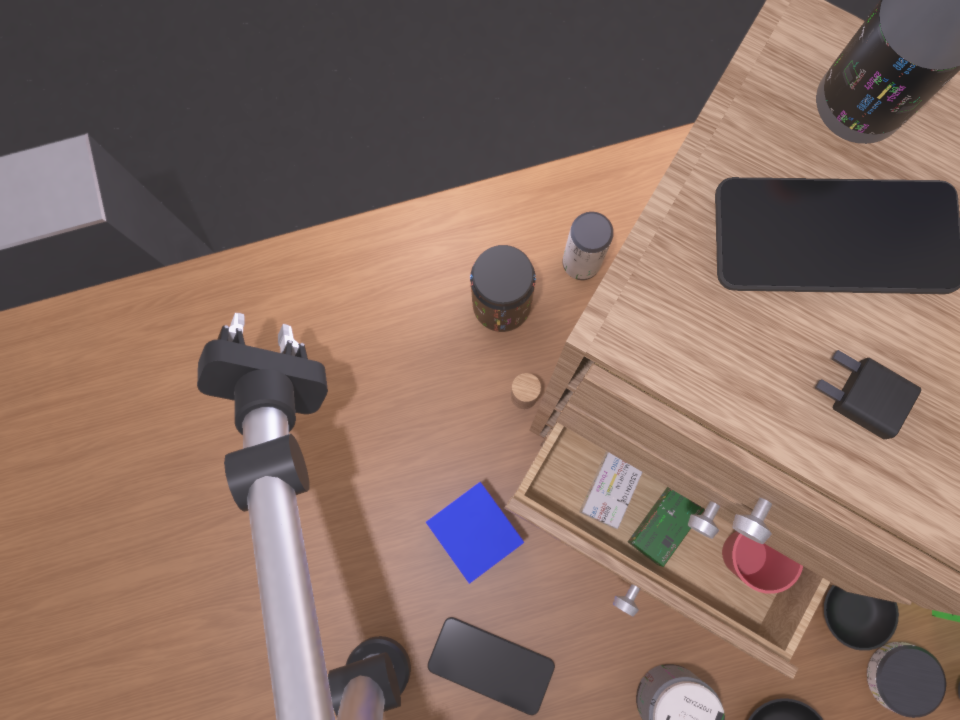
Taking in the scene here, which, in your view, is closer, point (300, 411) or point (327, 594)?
point (300, 411)

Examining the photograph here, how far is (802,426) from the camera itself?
558 mm

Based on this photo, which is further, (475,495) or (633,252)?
(475,495)

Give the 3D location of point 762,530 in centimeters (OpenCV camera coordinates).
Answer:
(19.8, 11.9, 61.3)

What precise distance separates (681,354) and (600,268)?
0.64 metres

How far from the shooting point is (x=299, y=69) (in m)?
2.20

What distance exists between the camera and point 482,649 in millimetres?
1105

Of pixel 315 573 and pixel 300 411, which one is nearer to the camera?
pixel 300 411

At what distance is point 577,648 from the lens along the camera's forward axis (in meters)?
1.11

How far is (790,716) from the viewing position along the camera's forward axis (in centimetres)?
108.8

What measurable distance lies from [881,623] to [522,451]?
19.64 inches

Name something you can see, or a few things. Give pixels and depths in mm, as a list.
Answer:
- can [906, 679]: 1066 mm
- plug [872, 396]: 541 mm

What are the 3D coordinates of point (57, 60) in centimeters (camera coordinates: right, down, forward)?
(-106.9, -75.8, 221.5)

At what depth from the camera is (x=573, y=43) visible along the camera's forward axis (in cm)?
220.1

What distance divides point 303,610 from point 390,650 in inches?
13.77

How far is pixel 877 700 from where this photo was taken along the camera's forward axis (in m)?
1.09

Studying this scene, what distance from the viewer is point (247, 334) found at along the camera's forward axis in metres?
1.19

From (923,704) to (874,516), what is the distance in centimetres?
67.1
